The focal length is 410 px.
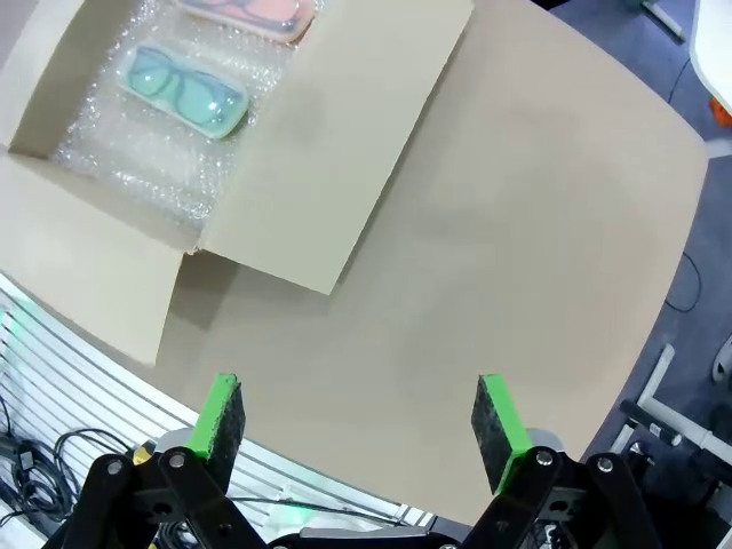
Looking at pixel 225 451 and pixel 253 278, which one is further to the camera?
pixel 253 278

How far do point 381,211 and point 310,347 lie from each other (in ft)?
0.508

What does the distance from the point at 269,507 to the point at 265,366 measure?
32.2 cm

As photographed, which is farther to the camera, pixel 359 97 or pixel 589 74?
pixel 589 74

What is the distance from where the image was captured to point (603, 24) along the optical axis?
1.209m

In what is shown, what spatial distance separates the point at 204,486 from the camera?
83mm

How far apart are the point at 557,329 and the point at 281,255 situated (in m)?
0.307

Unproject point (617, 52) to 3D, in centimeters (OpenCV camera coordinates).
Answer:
(97.6, -89.8, 122.4)

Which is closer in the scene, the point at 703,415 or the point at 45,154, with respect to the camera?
the point at 45,154

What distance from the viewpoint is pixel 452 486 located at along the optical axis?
0.445 m

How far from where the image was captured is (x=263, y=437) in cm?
42.7

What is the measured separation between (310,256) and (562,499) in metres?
0.295

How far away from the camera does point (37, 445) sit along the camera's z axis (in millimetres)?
566

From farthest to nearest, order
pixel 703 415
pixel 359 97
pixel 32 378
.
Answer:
1. pixel 703 415
2. pixel 32 378
3. pixel 359 97

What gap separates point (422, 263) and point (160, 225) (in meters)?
0.254

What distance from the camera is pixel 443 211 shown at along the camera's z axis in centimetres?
40.7

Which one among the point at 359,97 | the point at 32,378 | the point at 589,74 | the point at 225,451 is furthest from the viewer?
the point at 32,378

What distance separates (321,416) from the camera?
1.399ft

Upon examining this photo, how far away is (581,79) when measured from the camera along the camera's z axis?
397mm

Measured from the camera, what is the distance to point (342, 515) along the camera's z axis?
0.585 meters

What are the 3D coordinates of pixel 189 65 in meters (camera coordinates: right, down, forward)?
(-0.184, -0.225, 0.361)

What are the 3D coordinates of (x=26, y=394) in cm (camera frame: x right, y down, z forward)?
(-62.1, 20.4, 55.3)

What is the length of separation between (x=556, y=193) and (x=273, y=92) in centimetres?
30.6
